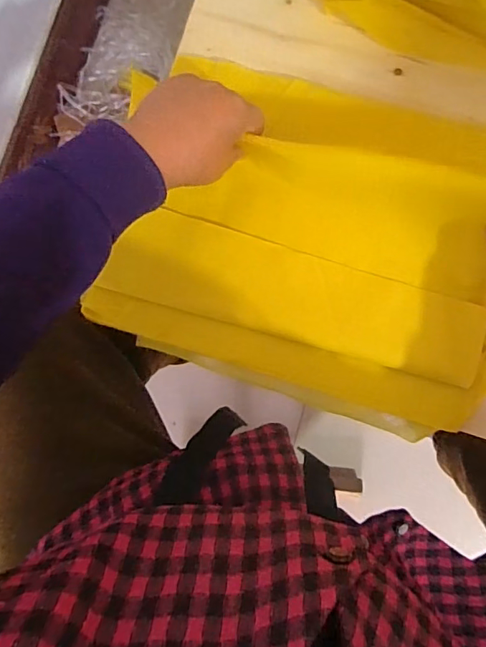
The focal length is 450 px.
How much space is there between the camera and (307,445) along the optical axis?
2.738 feet

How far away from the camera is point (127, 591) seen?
0.802 feet

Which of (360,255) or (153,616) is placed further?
(360,255)

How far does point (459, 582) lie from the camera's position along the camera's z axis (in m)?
0.434

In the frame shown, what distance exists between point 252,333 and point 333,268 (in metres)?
0.093

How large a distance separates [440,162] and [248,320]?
21.9 cm

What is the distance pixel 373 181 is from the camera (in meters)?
0.383

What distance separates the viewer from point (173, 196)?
411 mm

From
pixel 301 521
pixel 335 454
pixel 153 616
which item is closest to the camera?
pixel 153 616

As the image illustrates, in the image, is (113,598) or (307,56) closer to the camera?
(113,598)

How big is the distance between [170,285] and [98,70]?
2.194ft

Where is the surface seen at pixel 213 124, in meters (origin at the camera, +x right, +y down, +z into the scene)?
(-0.020, -0.140, 0.307)

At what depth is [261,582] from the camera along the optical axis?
245 millimetres

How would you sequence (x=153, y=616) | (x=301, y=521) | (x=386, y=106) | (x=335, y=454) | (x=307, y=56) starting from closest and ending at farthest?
(x=153, y=616)
(x=301, y=521)
(x=386, y=106)
(x=307, y=56)
(x=335, y=454)

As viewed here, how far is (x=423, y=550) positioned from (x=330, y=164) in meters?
0.368

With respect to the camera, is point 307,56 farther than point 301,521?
Yes

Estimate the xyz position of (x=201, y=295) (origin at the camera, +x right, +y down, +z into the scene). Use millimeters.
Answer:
(-37, -27, 420)

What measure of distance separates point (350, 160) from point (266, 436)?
0.261 m

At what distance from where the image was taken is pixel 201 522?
11.45 inches

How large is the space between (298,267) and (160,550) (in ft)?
0.778

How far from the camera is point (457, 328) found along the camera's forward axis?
0.387 m

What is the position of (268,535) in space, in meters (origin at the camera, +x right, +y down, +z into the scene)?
(0.016, 0.121, 0.278)

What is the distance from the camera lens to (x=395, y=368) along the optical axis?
401 mm
